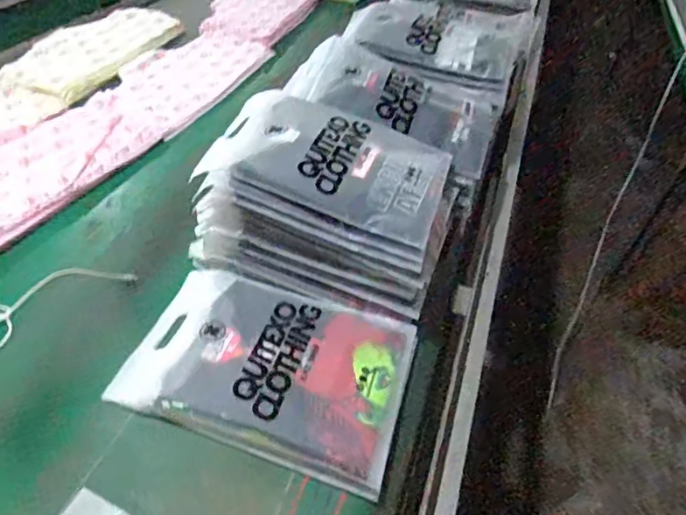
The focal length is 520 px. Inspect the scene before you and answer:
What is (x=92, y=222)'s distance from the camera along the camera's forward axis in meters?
0.916

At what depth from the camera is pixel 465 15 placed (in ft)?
4.263

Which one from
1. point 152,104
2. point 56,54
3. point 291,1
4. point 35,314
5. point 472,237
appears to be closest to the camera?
point 35,314

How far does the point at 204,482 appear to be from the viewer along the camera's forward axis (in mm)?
594

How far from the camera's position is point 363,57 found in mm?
973

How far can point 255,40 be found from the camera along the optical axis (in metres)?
1.512

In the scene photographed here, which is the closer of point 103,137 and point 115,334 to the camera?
point 115,334

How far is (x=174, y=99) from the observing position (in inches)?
47.96

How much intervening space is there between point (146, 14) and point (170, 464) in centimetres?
143.9

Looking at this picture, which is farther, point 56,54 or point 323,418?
point 56,54

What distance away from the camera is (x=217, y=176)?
732 millimetres

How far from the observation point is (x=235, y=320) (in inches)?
28.49

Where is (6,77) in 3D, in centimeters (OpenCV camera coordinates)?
(-84.0, -45.0, 124.0)

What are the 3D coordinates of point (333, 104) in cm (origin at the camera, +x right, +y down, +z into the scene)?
(-1.6, -25.5, 87.5)

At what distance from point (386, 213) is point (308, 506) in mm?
376

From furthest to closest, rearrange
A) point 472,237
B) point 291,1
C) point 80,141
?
point 291,1
point 80,141
point 472,237

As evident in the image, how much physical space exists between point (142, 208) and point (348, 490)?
2.071 feet

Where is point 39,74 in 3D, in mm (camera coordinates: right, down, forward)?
(-764, -463, 1258)

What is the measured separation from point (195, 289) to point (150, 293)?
82mm

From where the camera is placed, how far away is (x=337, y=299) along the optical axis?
0.772 m

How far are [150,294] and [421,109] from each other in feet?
1.801

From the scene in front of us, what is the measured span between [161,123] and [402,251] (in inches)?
27.17

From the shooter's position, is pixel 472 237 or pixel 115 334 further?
pixel 472 237
